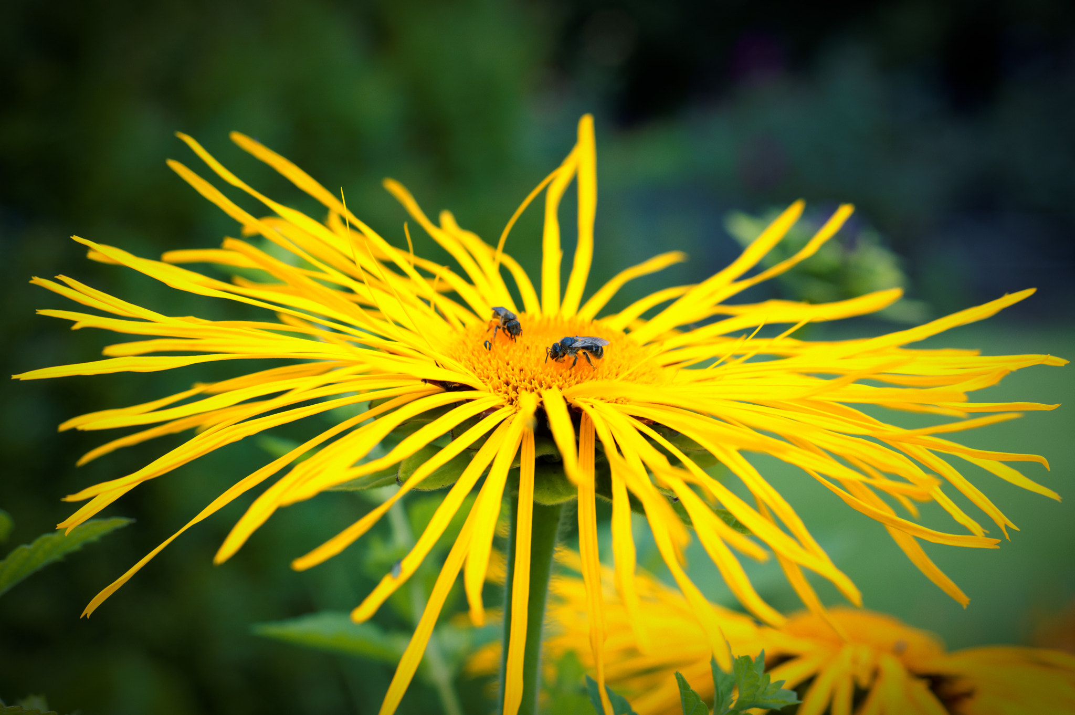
Prompt: Does the yellow flower at <544, 402> sit beyond the 30 cm mark from the camera? (yes/no)
Response: No

Prompt: Now determine: the spot at pixel <749, 487> or the flower disc florets at <546, 371>, which is farther from the camera?
Response: The flower disc florets at <546, 371>

Prompt: Now determine: the green leaf at <337, 635> or the narrow yellow petal at <226, 501>, which is farther from the camera?
Response: The green leaf

Prompt: Tell me how far into the scene the spot at pixel <563, 364> sits, measured from the camera.
Response: 12.1 cm

Prompt: Say the depth of the spot at pixel <557, 372>.
Response: 11.9 cm

